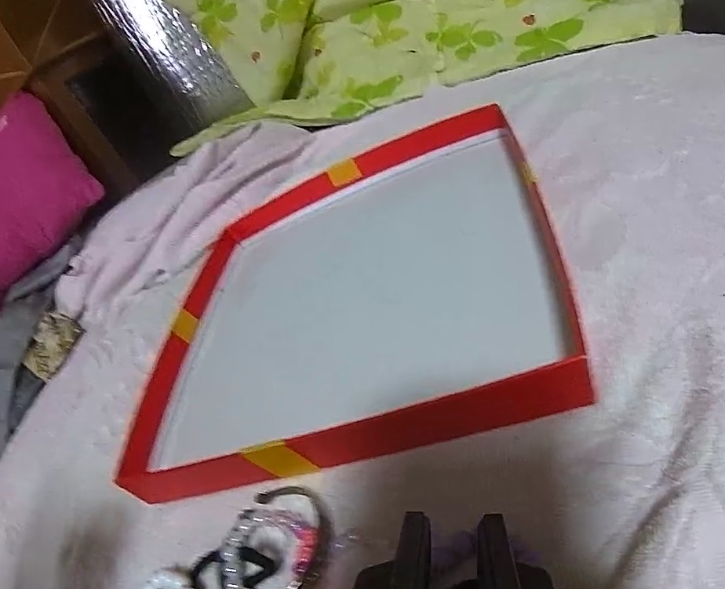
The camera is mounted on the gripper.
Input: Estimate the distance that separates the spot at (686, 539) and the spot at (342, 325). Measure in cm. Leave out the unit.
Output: 20.7
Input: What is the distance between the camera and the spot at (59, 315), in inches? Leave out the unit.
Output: 27.5
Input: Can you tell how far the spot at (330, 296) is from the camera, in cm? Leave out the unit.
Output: 30.3
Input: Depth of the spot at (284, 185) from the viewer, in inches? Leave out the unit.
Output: 23.1
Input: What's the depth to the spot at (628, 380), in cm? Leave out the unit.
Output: 16.8
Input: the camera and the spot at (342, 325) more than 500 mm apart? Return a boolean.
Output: false
